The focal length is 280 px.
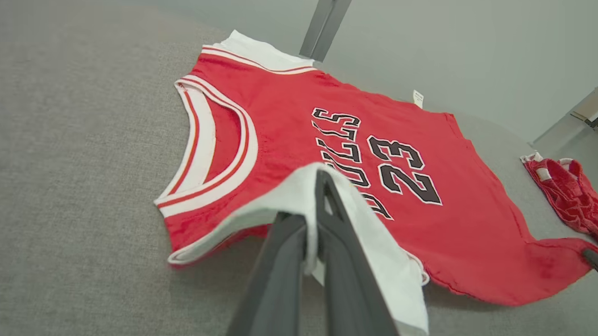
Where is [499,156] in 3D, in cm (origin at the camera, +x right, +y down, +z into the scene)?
(36.4, -2.1, 48.6)

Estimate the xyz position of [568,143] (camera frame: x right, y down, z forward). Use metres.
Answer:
(2.369, -0.216, 2.288)

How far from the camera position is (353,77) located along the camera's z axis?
0.485 metres

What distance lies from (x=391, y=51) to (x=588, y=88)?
0.793m

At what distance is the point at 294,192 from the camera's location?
9.1 centimetres

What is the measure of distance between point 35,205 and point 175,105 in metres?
0.137

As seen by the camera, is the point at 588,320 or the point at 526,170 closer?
the point at 588,320

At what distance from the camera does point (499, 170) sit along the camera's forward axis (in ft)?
1.442

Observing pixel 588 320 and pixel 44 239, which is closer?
pixel 44 239

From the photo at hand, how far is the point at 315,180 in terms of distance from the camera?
0.311ft

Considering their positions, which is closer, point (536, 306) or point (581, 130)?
point (536, 306)

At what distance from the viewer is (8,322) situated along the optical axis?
139 millimetres

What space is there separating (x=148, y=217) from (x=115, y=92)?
13.6cm

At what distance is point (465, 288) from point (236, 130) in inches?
10.24

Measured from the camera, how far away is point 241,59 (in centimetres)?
34.1

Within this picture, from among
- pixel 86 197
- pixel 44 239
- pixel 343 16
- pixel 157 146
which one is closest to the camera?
pixel 44 239

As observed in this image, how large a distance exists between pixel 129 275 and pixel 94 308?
0.024 m

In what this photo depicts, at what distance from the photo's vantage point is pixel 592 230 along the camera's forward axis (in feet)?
1.348

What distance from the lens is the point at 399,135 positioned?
37.4 centimetres

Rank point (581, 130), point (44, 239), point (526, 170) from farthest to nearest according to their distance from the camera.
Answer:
point (581, 130) > point (526, 170) > point (44, 239)

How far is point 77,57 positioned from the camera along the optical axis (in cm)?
26.8

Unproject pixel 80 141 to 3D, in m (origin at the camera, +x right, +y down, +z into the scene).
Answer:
(-0.168, -0.021, 0.211)

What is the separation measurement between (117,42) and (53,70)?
3.21 inches
